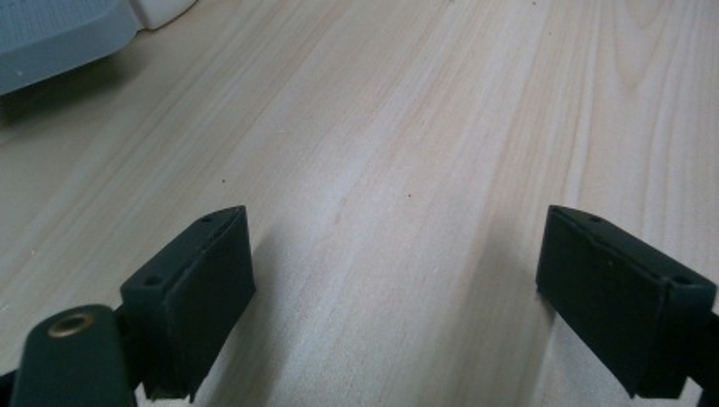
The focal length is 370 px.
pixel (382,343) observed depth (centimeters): 9
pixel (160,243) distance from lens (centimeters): 11
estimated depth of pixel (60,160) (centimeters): 12
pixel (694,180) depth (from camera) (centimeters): 12
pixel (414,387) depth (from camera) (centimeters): 9
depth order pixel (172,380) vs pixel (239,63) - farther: pixel (239,63)
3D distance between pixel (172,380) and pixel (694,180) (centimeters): 16
